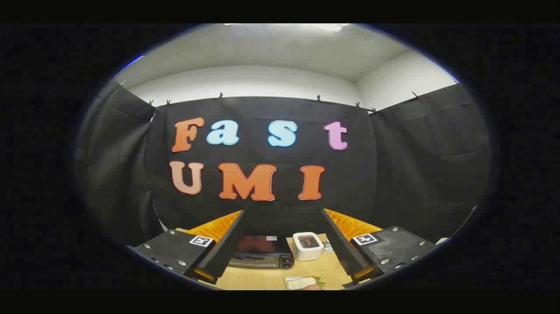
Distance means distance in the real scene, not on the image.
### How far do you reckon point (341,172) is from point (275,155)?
0.467 meters.

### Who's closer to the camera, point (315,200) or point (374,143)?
Point (315,200).

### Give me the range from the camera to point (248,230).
0.799 meters.

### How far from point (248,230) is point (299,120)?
0.907 meters.

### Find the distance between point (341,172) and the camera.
0.922 meters.

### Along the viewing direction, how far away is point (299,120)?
0.935 meters.

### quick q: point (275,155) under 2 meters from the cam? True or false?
True.

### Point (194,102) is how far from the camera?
0.875 meters.

